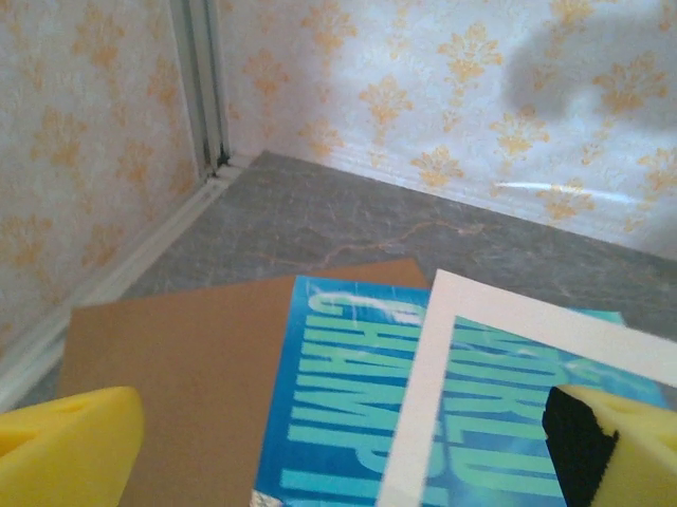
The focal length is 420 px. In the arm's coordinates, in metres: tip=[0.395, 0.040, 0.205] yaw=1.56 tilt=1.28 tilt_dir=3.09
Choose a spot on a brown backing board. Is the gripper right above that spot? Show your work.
Brown backing board: at (169, 370)
Going straight down, the gripper lands: below the picture
Error right in the picture ≈ -0.103 m
Error up in the picture ≈ 0.121 m
Picture right, in the arm's axes = (cos(yaw), sin(yaw)) = (cos(1.56), sin(1.56)) = (0.011, 1.000)
Picture up, in the arm's axes = (-sin(yaw), cos(yaw)) = (-1.000, 0.011)
Move = error right · picture right + error up · picture up = -0.103 · (0.011, 1.000) + 0.121 · (-1.000, 0.011) = (-0.122, -0.102) m
New position = tip + move = (0.395, 0.040) + (-0.122, -0.102) = (0.273, -0.062) m
Distance to move = √((-0.122)² + (-0.102)²) = 0.159 m
Lined up (within 0.02 m)? 0.159 ≥ 0.02, so no
